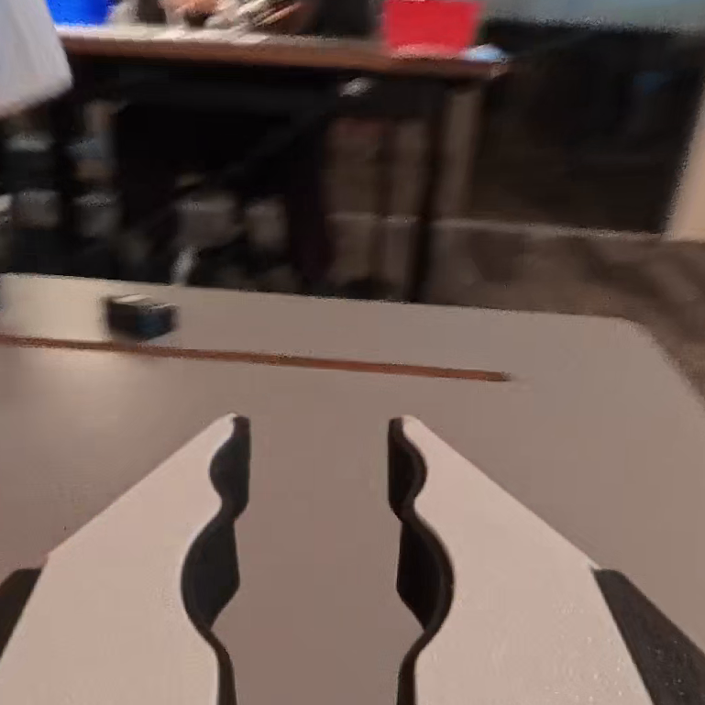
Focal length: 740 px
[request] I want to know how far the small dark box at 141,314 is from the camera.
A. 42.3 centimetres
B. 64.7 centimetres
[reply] B
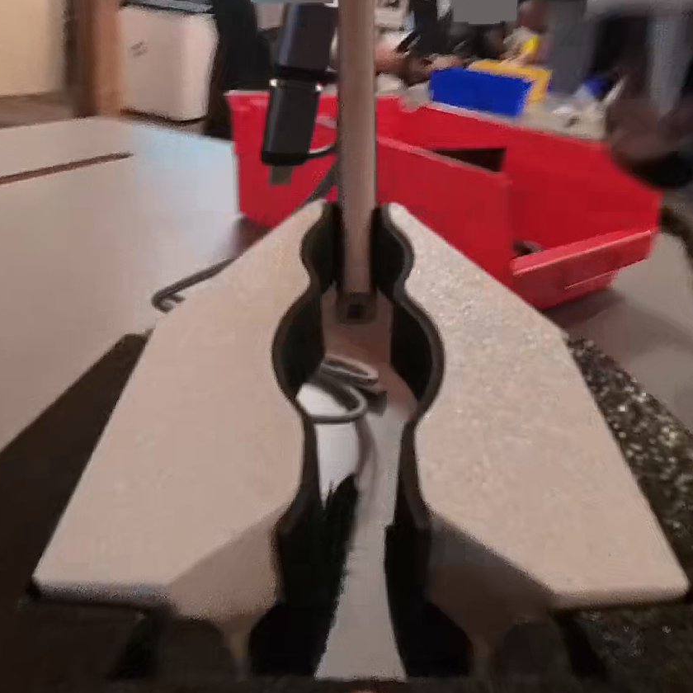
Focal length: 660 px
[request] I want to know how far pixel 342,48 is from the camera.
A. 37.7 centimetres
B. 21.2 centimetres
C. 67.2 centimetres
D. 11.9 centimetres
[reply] D
